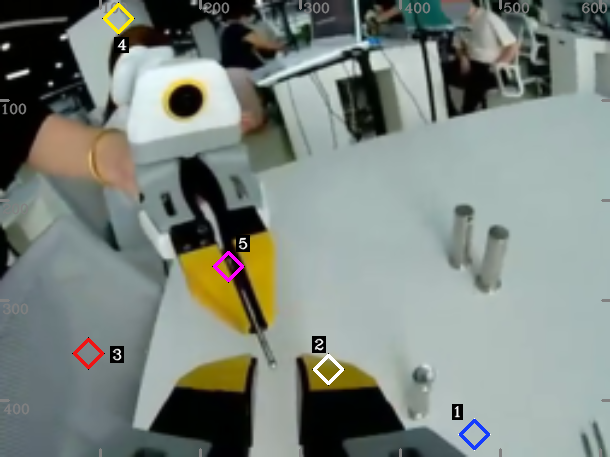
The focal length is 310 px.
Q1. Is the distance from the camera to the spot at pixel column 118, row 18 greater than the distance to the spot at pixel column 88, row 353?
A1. yes

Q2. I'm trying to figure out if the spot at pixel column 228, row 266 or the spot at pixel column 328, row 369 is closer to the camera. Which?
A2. the spot at pixel column 328, row 369

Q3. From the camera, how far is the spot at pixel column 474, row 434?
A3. roughly 16.3 cm

